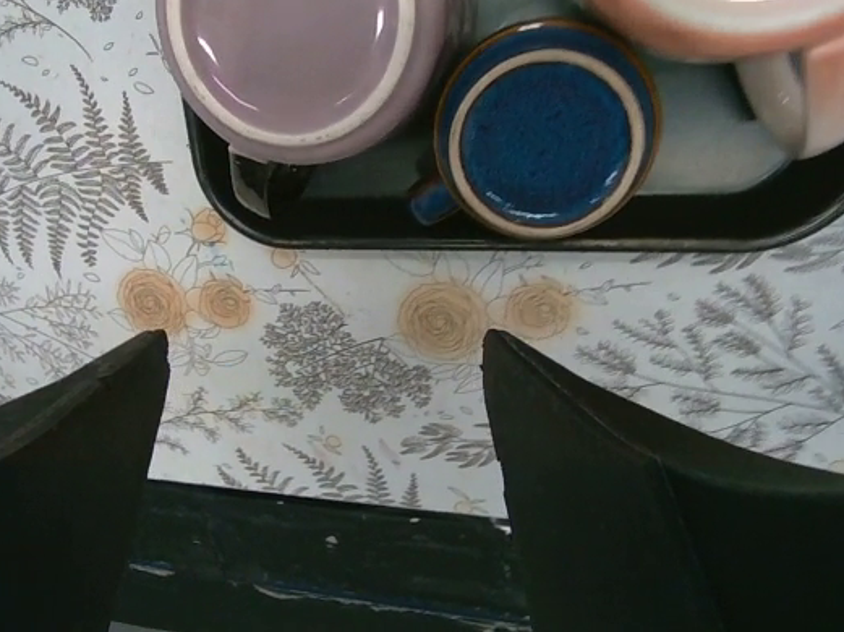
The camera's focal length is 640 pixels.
Q1. If the hand sits mid-frame, which side of it, right or left, has less room to spare because of the tray near (723, 190)?
A1. right

Q2. In the camera view, which side of the dark navy mug, left or right, faces toward the gripper?
A2. left

Q3. Panning which way, right or left, would bring the tray near (723, 190) through the centre of the view before it exits?
A3. right

